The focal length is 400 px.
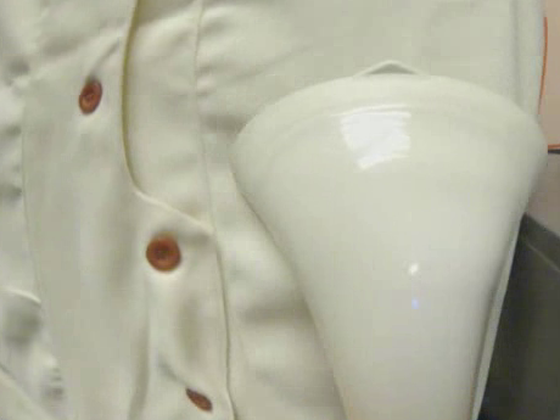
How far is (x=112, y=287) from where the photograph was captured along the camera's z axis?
17.4 centimetres

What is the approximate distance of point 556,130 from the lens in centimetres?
48.0

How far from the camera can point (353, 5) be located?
0.138 metres

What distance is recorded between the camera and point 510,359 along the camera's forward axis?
0.577ft

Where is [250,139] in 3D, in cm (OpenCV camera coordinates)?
(-1.3, -3.1, 15.1)

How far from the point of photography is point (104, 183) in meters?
0.166

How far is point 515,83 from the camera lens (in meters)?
0.141

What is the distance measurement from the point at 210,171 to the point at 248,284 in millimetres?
55

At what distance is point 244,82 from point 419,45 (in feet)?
0.224

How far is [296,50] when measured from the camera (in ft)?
0.477

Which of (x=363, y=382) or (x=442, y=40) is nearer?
(x=363, y=382)

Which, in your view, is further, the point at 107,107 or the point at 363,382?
the point at 107,107

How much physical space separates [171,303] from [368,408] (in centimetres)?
10.1

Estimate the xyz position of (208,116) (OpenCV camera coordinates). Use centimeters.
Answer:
(-3.1, -4.3, 15.6)

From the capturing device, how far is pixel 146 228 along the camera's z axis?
16.7 cm

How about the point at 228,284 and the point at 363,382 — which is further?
the point at 228,284

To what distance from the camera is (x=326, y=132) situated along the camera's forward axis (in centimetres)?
13.4

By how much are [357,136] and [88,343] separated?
6.76 inches

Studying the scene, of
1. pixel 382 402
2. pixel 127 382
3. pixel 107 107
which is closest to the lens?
pixel 382 402

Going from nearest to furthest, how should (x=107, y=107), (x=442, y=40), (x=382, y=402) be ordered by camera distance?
(x=382, y=402), (x=442, y=40), (x=107, y=107)

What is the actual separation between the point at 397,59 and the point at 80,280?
176 mm

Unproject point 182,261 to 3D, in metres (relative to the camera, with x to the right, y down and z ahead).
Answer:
(-0.043, 0.023, 0.167)

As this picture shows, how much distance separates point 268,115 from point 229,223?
50 millimetres
